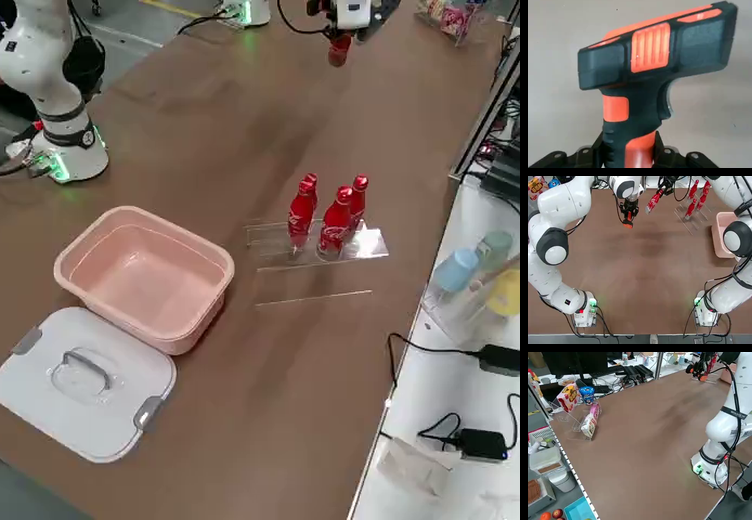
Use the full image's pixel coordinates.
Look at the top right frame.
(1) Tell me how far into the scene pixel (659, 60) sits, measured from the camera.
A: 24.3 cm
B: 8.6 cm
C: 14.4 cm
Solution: B
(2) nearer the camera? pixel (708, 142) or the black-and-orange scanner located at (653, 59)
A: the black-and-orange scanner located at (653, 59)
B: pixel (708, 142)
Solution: A
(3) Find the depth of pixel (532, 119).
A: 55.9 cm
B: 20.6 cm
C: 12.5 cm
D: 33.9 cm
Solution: A
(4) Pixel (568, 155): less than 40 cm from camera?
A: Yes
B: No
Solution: B
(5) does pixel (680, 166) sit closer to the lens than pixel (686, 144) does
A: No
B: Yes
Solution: B
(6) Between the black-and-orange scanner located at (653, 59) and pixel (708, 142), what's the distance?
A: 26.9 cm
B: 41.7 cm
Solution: B
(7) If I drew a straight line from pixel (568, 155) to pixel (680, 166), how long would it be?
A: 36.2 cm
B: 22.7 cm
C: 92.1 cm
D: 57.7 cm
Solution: D
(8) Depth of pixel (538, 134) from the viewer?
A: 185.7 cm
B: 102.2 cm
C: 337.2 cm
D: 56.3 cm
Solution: D
